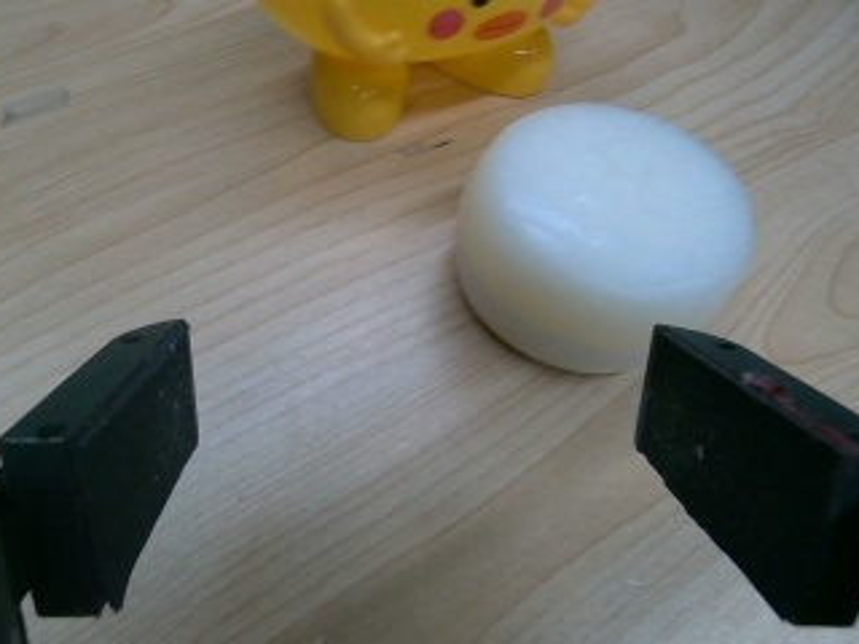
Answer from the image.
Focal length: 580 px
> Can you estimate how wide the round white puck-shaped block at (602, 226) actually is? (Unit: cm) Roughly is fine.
about 6 cm
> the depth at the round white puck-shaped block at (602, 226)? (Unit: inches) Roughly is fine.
about 5 in
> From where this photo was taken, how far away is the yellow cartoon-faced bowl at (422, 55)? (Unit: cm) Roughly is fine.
about 16 cm
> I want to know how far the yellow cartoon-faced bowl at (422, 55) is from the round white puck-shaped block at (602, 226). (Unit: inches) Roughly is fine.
about 3 in
